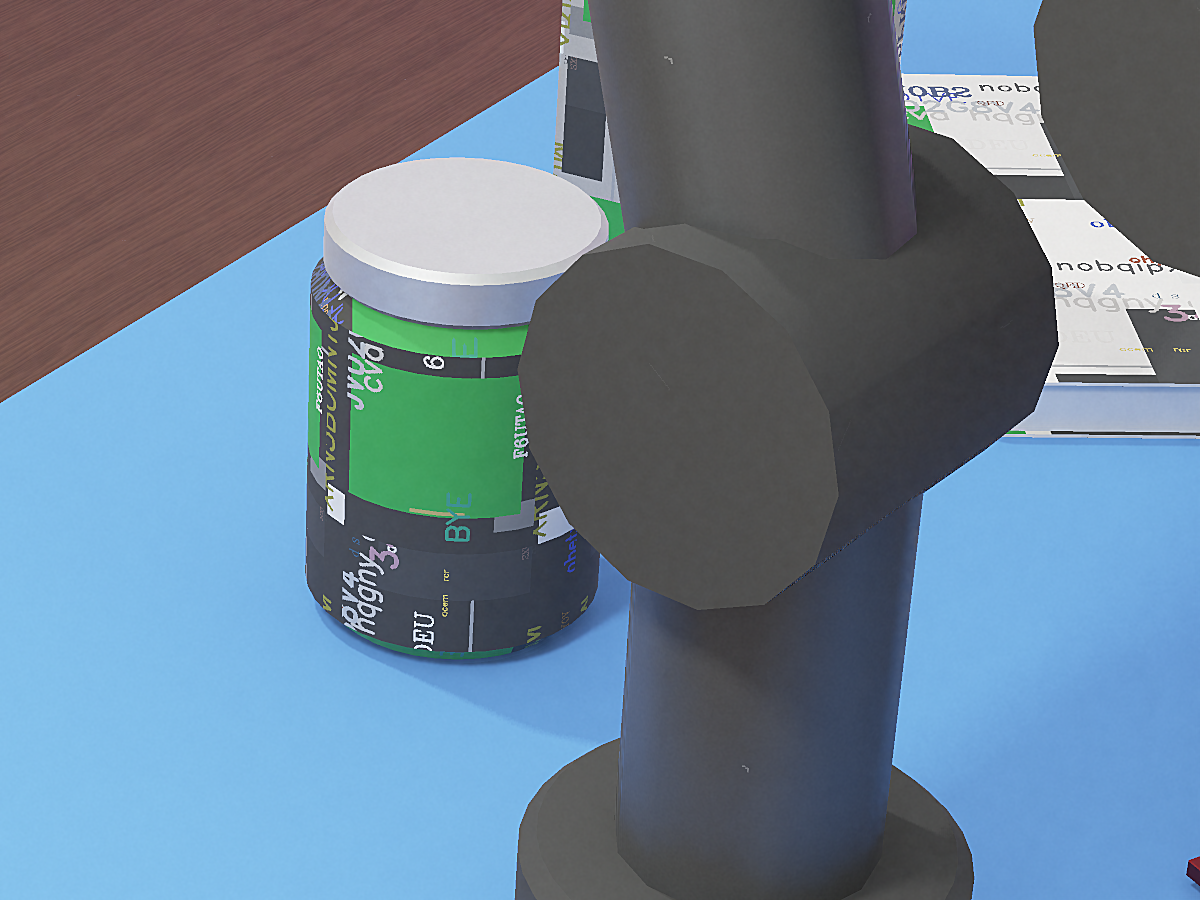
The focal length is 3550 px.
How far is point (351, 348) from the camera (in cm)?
86.7
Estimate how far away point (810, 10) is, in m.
0.675
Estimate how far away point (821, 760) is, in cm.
74.3
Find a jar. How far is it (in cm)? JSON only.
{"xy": [439, 409], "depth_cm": 86.4}
